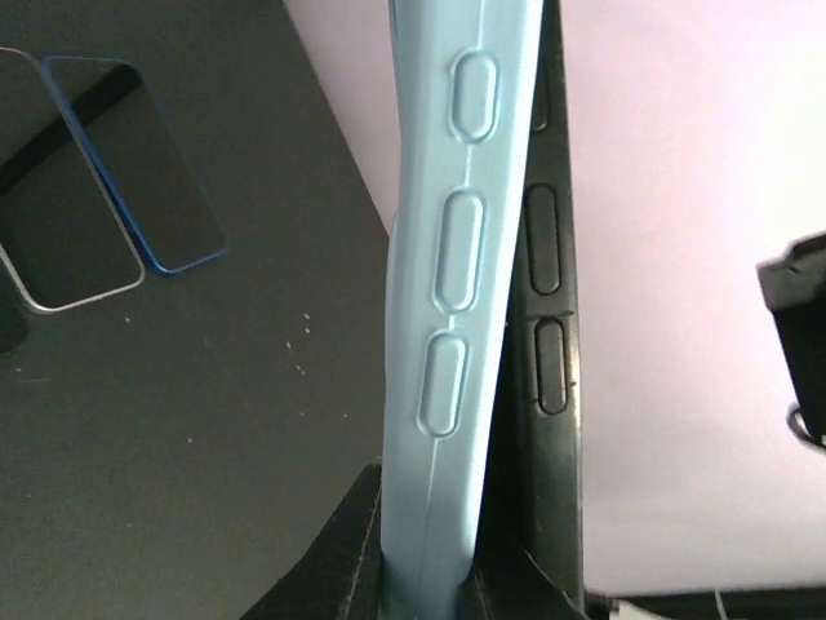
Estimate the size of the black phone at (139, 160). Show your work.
Real span ≈ 15.0 cm
Edge pixels: (84, 58), (196, 263)
Span in the image = √((196 − 84)² + (263 − 58)²) = 234 px
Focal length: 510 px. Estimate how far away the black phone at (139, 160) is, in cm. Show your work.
Distance from the camera = focal length × real span ÷ span in the image = 510 × 15.0 ÷ 234 = 32.7 cm
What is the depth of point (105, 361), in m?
0.286
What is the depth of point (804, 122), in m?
0.511
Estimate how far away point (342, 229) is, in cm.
55.2
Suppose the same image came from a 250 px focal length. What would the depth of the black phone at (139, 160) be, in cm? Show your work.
Distance from the camera = focal length × real span ÷ span in the image = 250 × 15.0 ÷ 234 = 16.0 cm
